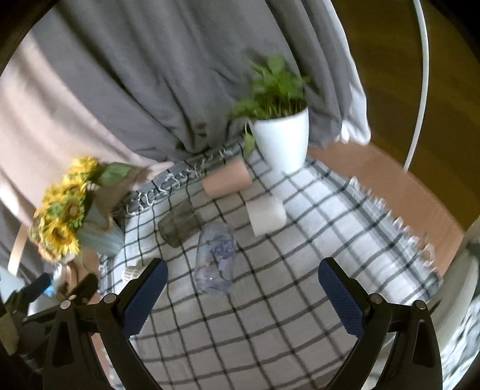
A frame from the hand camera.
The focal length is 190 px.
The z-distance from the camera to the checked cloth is 24.4 centimeters.
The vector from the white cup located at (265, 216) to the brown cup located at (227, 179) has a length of 14.2 centimeters.
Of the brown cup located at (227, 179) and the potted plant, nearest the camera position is the potted plant.
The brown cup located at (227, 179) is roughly 6.7 centimeters across.
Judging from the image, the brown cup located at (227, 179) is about 10.8 centimeters long.
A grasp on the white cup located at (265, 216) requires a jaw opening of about 6.7 centimeters.
